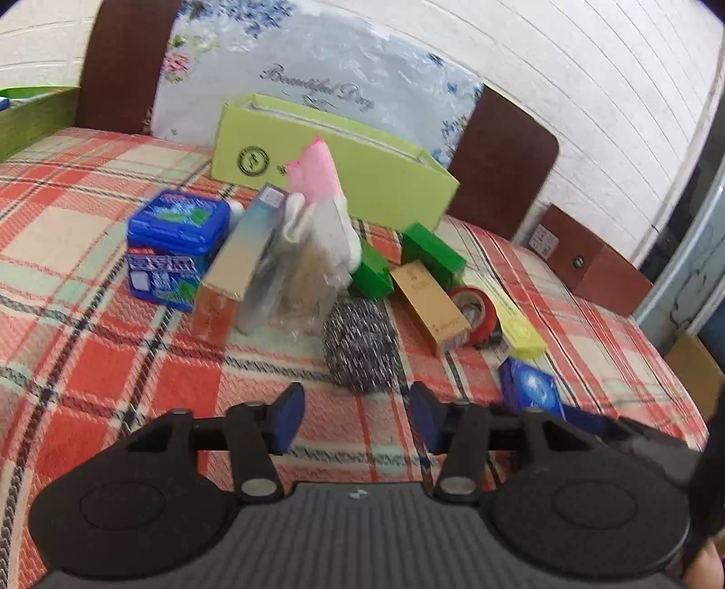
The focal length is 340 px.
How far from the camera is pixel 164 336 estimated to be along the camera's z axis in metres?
0.17

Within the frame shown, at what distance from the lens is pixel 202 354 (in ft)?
0.56

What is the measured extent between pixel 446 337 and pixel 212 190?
27.3 centimetres

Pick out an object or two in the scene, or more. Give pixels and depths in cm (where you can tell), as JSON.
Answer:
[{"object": "lime-green open carton", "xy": [338, 156]}, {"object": "plaid bed cover", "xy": [91, 354], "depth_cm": 13.6}, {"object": "tall beige carton", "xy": [238, 263], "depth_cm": 16.8}, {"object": "steel wool scrubber", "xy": [360, 346], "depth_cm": 17.6}, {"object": "blue tub", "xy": [174, 247], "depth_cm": 16.2}, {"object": "headboard", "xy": [498, 163], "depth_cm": 52.1}]

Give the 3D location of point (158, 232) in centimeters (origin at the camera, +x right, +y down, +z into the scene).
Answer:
(-10.8, -4.0, 15.7)

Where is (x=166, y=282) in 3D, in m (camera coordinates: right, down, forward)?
(-0.112, -0.014, 0.174)

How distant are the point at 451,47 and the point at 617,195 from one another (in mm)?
546

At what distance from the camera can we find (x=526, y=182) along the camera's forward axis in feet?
1.80

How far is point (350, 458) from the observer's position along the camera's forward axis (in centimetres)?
15.6

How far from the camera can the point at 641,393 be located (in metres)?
0.37

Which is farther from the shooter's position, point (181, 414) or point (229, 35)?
point (229, 35)

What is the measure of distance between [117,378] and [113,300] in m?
0.06

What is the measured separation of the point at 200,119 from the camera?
40.8 cm

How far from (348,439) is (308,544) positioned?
124 mm

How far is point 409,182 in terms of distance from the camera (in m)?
0.36

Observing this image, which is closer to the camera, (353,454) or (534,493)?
(534,493)

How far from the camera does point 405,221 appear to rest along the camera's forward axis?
1.297ft

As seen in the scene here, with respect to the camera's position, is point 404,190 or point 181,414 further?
point 404,190
